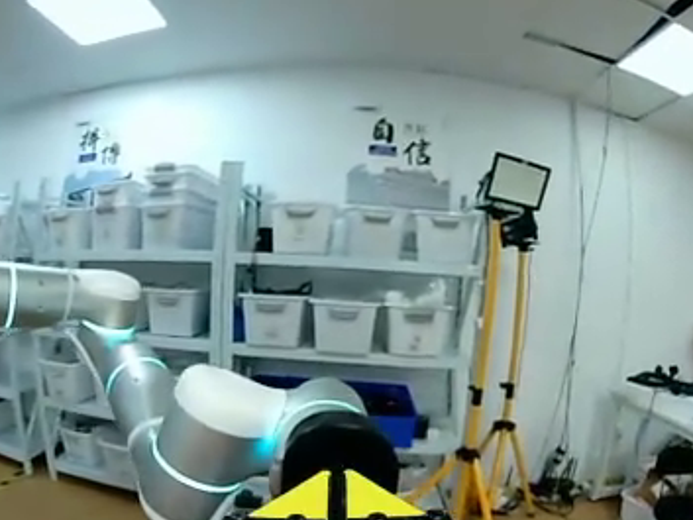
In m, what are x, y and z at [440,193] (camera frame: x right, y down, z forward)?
(0.545, -0.399, 2.363)

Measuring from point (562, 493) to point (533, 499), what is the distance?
0.217 m

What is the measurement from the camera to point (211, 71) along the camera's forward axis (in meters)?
2.457

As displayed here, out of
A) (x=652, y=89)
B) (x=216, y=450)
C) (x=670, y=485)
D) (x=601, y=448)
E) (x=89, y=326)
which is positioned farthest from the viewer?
(x=601, y=448)

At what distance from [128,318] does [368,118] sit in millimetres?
2103

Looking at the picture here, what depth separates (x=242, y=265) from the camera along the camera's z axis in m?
1.988

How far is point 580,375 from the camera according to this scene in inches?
90.58

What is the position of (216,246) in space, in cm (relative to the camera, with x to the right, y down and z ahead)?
(-58.8, -7.4, 183.4)

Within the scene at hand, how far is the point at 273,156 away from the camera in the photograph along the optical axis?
7.906 ft

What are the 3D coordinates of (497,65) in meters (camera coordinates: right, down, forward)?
(0.905, -1.215, 2.220)

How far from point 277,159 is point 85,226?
1167 mm

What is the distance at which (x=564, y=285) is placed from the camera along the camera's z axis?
2.328m

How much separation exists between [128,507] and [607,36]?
11.669ft

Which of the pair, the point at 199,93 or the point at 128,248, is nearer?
the point at 128,248

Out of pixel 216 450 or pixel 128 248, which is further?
pixel 128 248

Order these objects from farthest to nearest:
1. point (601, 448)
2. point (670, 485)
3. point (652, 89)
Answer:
point (601, 448)
point (652, 89)
point (670, 485)

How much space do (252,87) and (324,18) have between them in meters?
0.719

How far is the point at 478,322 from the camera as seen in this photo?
170.6 cm

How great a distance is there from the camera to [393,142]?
7.884 ft

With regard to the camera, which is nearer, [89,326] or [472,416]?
[89,326]

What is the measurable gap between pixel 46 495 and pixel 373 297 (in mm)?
2232

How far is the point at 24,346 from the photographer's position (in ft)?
7.228

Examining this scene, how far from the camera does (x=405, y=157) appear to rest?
7.857ft
